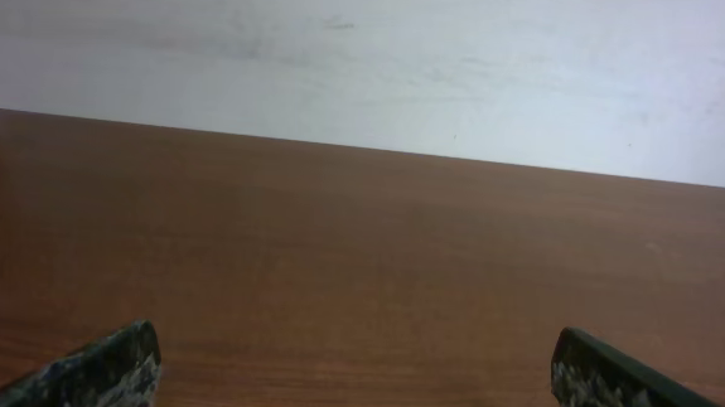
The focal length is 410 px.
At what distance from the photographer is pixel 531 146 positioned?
24.47 inches

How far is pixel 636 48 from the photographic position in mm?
545

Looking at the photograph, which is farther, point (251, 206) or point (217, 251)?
point (251, 206)

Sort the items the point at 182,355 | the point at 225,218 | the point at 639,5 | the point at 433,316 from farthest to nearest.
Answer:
the point at 639,5
the point at 225,218
the point at 433,316
the point at 182,355

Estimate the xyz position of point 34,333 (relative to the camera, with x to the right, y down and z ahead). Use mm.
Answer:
(-230, 91, 285)

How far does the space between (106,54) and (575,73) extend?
660mm

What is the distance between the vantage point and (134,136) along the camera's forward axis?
22.85 inches

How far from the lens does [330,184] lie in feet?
1.700

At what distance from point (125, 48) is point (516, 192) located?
57.8 centimetres

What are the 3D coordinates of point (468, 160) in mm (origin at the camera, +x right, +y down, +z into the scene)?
(162, -66, 626)

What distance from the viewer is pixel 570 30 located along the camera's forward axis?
537mm

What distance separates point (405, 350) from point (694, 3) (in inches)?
22.64

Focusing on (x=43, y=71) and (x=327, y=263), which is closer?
(x=327, y=263)

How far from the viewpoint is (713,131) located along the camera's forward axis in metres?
0.599

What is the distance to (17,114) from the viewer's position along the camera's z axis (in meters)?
0.607

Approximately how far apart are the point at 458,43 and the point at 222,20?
0.319 meters

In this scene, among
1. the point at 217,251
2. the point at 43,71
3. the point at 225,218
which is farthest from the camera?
the point at 43,71

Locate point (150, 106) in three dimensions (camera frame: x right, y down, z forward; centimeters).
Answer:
(-31.7, -14.5, 61.0)

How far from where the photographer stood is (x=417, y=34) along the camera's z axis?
54.6cm

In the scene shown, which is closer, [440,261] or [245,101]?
[440,261]

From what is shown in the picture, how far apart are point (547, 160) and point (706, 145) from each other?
0.771 feet

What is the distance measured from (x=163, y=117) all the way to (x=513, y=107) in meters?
0.523

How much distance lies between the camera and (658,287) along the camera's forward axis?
402mm
